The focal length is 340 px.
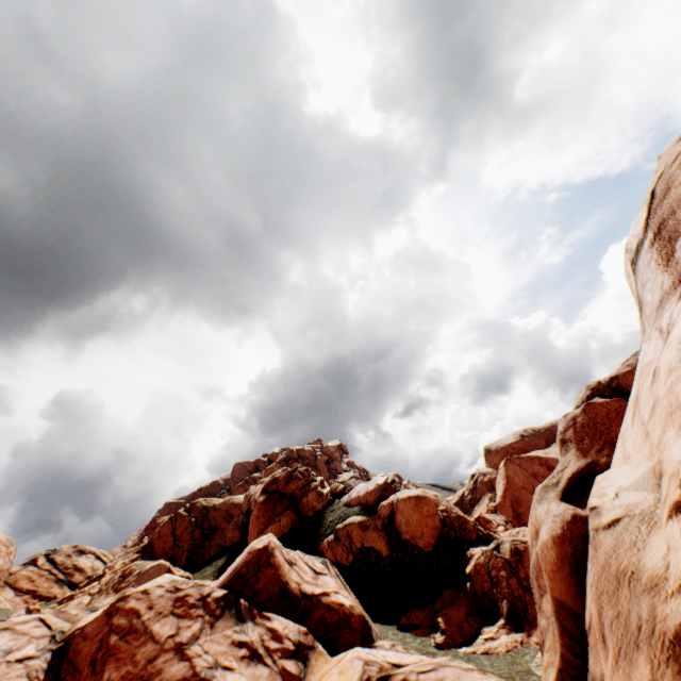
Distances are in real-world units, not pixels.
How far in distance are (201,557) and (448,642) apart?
1854 inches

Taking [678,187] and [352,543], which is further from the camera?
[352,543]

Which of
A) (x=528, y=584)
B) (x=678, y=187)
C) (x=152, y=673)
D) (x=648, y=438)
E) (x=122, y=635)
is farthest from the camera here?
(x=528, y=584)

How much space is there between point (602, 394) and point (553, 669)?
11647 mm

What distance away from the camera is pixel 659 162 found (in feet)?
36.4

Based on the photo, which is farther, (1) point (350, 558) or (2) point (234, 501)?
(2) point (234, 501)

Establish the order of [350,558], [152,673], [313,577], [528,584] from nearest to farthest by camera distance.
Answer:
[152,673] → [313,577] → [528,584] → [350,558]

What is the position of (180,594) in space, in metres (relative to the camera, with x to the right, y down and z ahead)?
(-5.67, 8.99, 12.06)

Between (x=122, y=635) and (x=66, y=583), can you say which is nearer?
(x=122, y=635)

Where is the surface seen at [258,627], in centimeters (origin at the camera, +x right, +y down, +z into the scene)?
(-288, 1003, 1191)

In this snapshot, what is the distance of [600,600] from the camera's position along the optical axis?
5.70 m

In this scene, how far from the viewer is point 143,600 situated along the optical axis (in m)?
11.6

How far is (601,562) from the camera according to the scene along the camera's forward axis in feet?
19.5

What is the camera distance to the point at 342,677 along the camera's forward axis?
9414 millimetres

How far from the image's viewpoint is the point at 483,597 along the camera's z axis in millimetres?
25734

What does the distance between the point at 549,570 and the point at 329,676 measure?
702 centimetres

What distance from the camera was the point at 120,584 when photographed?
38219mm

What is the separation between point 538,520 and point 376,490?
3020cm

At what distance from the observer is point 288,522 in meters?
48.1

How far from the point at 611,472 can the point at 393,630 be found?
2617 centimetres

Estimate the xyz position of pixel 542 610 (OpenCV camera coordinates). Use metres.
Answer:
(7.02, 9.39, 11.86)

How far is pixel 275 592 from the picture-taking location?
47.8 ft

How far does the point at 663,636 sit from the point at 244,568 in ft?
48.3
